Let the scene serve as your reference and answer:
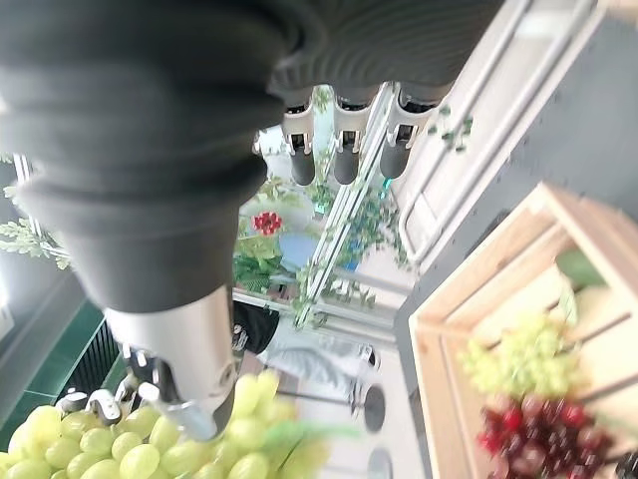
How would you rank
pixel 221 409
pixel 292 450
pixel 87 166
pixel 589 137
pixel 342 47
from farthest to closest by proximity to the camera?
pixel 589 137 → pixel 292 450 → pixel 221 409 → pixel 342 47 → pixel 87 166

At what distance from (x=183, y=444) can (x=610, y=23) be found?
81.0 cm

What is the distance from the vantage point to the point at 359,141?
181 mm

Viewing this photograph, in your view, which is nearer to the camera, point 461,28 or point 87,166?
point 87,166

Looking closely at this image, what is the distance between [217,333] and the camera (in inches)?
3.08

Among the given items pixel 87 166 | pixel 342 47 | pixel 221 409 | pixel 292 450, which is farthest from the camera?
pixel 292 450

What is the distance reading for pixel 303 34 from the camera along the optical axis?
0.062m

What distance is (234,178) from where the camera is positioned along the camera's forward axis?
0.060 m

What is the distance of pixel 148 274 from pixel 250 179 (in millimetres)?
28

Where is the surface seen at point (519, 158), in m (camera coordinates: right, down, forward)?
(0.438, -0.195, 0.641)

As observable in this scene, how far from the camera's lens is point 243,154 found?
61 mm

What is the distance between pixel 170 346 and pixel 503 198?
0.741 metres

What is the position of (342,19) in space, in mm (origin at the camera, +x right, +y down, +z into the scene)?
(8, -46, 62)

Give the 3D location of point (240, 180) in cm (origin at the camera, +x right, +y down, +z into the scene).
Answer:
(-1.2, -1.5, 6.1)

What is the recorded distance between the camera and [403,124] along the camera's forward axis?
155 millimetres

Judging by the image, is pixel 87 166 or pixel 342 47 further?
pixel 342 47

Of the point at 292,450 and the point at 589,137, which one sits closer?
the point at 292,450

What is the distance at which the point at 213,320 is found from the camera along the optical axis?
0.248ft

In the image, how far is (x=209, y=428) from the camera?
90mm

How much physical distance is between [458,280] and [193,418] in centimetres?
50.9

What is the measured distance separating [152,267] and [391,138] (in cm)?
14.7

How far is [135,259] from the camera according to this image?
60mm

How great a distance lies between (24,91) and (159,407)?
0.236 ft
